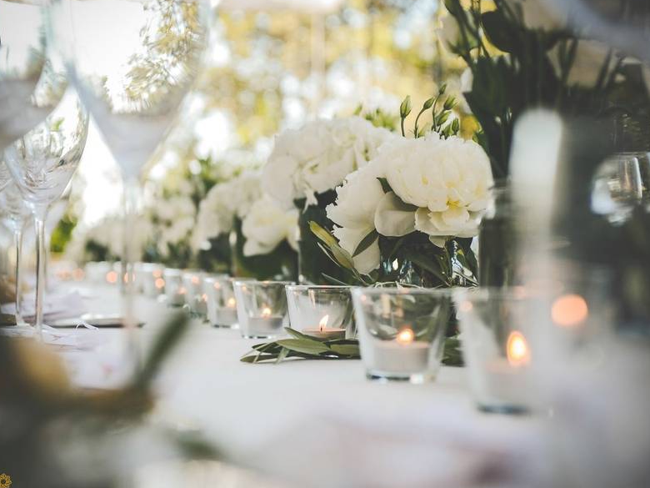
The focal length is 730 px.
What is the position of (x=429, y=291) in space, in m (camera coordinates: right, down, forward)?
(0.08, 0.04, 0.57)

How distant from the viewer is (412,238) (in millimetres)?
894

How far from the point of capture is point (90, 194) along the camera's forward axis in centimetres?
492

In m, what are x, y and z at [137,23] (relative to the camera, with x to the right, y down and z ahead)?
(-0.15, -0.17, 0.57)

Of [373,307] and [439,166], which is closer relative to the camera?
[373,307]

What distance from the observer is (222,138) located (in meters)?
9.12

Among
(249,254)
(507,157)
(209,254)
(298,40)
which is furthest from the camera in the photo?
(298,40)

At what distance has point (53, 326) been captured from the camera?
1153 mm

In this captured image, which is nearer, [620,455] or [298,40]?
[620,455]

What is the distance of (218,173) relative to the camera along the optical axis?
2.69 m

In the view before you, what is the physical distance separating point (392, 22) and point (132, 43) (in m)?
9.75

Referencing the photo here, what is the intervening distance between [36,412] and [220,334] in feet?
2.51

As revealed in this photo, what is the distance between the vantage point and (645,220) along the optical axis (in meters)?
0.62

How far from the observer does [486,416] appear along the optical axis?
0.43 metres

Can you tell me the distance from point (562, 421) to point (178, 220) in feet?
8.86

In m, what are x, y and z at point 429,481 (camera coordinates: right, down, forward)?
(0.05, 0.11, 0.35)

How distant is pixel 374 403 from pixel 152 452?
6.8 inches

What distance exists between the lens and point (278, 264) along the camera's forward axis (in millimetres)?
1580

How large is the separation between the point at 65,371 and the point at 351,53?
10.1 m

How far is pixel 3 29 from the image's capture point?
565mm

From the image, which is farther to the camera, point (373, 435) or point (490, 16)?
point (490, 16)

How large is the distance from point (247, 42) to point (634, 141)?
33.2ft

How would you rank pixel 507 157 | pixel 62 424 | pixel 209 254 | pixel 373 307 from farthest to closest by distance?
pixel 209 254 > pixel 507 157 > pixel 373 307 > pixel 62 424
